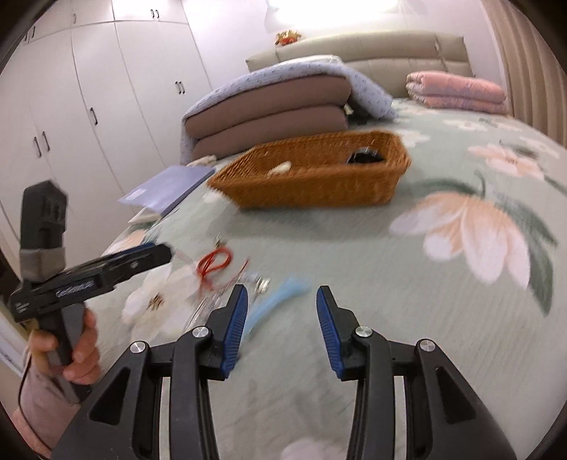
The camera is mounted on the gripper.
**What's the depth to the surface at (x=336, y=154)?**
Estimated at 373 millimetres.

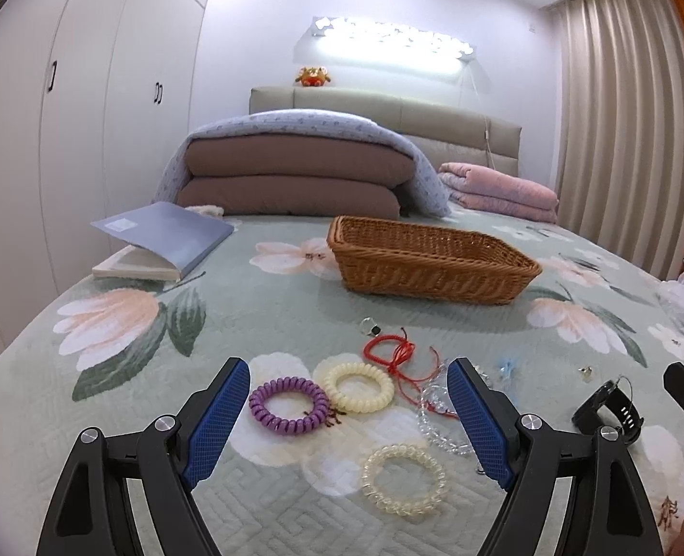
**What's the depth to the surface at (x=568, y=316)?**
Estimated at 347 millimetres.

